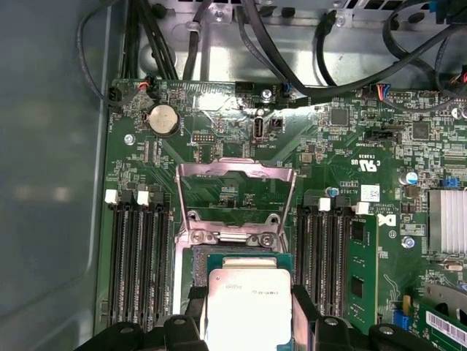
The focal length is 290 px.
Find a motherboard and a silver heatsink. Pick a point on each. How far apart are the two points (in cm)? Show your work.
Motherboard: at (347, 183), depth ≈ 20.0 cm
Silver heatsink: at (448, 204), depth ≈ 18.7 cm
Offset across the image ≈ 6.3 cm
Depth offset = 20.0 - 18.7 = 1.3 cm
Total distance = √(offset across the image² + depth offset²) = √(6.3² + 1.3²) = 6.4 cm
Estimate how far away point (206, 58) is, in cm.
22.1
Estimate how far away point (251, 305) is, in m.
0.14
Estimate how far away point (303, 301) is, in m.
0.13
